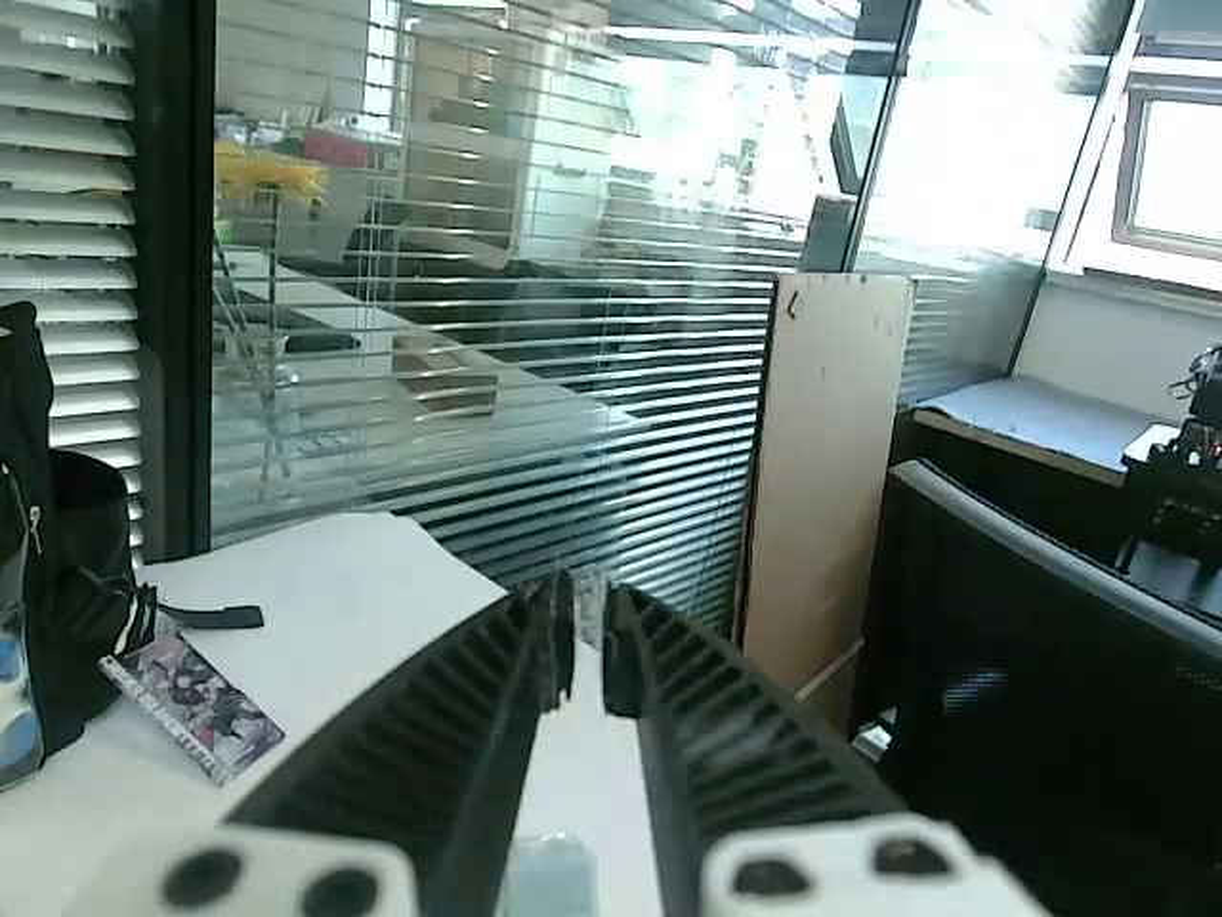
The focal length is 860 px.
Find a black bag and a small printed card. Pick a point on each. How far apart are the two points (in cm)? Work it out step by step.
Black bag: pixel (48, 554), depth ≈ 43.7 cm
Small printed card: pixel (193, 705), depth ≈ 49.4 cm
Difference across the image ≈ 10.3 cm
Depth difference = 49.4 - 43.7 = 5.7 cm
Total distance = √(difference across the image² + depth difference²) = √(10.3² + 5.7²) = 11.8 cm
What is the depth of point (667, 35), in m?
0.850
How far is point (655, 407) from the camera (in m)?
1.045
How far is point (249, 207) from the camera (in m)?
0.648
